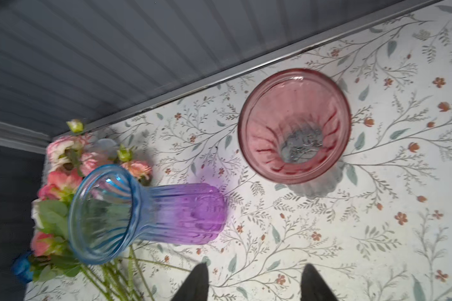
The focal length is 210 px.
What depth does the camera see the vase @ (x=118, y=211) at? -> ~26.3 centimetres
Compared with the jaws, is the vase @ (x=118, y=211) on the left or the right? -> left
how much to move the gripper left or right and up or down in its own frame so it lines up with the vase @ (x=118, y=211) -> left: 16.4 centimetres / down: 9.0 centimetres
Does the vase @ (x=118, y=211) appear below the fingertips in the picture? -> no
